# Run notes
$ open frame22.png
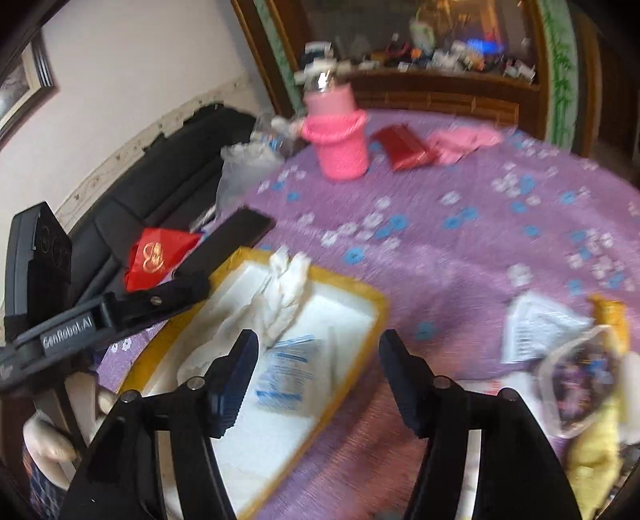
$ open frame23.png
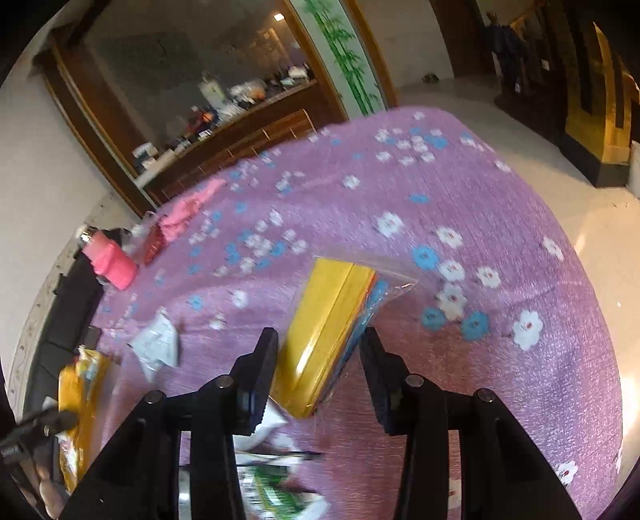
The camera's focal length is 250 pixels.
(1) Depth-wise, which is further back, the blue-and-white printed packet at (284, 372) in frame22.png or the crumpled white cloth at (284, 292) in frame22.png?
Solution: the crumpled white cloth
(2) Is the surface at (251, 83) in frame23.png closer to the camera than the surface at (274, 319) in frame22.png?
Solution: no
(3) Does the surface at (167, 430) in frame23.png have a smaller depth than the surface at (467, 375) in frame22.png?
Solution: yes
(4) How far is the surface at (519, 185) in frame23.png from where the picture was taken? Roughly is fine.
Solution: 0.18 m
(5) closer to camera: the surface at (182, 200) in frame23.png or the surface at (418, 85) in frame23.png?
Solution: the surface at (182, 200) in frame23.png
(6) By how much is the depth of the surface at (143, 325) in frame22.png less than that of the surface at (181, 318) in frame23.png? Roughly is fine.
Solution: 0.17 m
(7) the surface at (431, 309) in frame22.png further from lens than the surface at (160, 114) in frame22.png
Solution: no
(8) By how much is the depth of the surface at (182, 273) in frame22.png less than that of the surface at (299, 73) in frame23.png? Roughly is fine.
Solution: 0.48 m
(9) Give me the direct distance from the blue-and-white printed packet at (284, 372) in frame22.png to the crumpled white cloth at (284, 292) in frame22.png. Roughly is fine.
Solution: 0.07 m
